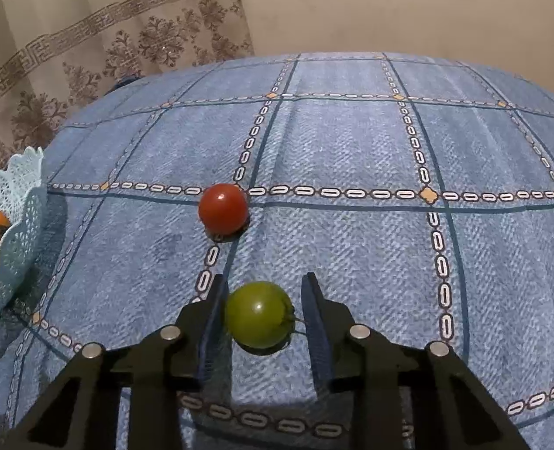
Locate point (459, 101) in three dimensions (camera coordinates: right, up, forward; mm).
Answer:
(180, 117, 198)

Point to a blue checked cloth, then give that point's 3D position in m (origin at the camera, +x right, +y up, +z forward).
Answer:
(355, 142), at (0.057, 0.058, 0.182)

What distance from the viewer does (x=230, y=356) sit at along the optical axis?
0.366 feet

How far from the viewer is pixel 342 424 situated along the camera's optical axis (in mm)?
86

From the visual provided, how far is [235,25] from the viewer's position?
0.762 metres

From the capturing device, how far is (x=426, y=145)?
168 millimetres

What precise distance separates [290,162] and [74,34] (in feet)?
1.775

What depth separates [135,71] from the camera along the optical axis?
456mm

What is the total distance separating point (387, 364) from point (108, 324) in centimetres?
14.3

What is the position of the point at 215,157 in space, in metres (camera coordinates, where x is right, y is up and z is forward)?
(-0.046, 0.051, 0.196)

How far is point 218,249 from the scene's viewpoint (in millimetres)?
148

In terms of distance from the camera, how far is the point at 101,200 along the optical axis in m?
0.189

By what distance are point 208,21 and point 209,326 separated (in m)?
1.008

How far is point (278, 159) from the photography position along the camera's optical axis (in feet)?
0.598

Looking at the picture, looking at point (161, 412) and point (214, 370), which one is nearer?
point (161, 412)

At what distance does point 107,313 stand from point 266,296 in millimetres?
102

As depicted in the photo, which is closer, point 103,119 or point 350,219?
point 350,219

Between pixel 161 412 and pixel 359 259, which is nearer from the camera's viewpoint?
pixel 161 412
